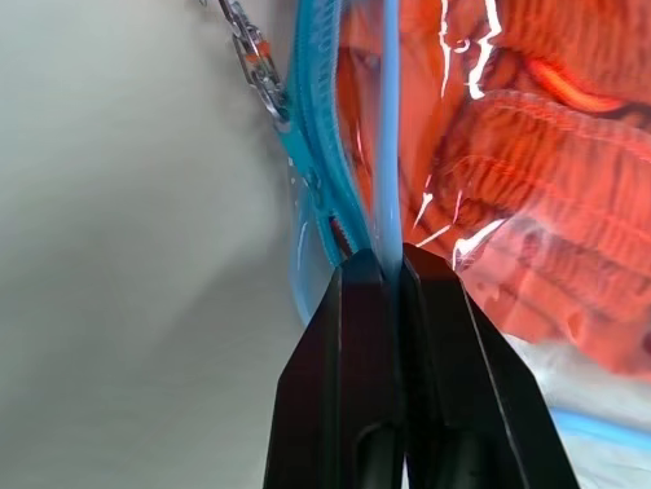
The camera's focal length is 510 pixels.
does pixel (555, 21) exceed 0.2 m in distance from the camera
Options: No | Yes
No
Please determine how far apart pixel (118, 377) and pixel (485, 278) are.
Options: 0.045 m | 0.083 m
0.083 m
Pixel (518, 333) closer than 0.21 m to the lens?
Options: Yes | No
Yes
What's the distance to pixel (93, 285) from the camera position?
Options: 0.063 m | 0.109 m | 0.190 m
0.109 m
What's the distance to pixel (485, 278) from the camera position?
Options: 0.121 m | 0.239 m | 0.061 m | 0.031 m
0.121 m
